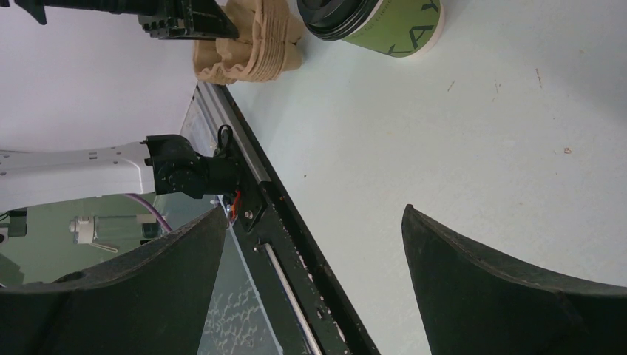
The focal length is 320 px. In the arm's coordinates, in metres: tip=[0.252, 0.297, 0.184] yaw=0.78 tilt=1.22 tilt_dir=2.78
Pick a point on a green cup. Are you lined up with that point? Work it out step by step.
Green cup: pixel (395, 27)
Going straight down, the gripper lands at: (471, 216)
Error right in the picture ≈ -0.020 m
Error up in the picture ≈ 0.148 m
Picture right, in the arm's axes = (cos(yaw), sin(yaw)) = (cos(0.78), sin(0.78)) = (0.711, 0.703)
Picture up, in the arm's axes = (-sin(yaw), cos(yaw)) = (-0.703, 0.711)
Move = error right × picture right + error up × picture up = -0.020 × (0.711, 0.703) + 0.148 × (-0.703, 0.711) = (-0.118, 0.091) m
Target = tip + move = (0.252, 0.297) + (-0.118, 0.091) = (0.134, 0.388) m
Distance to move = √((-0.118)² + 0.091²) = 0.149 m
Lined up (within 0.02 m)? 0.149 ≥ 0.02, so no
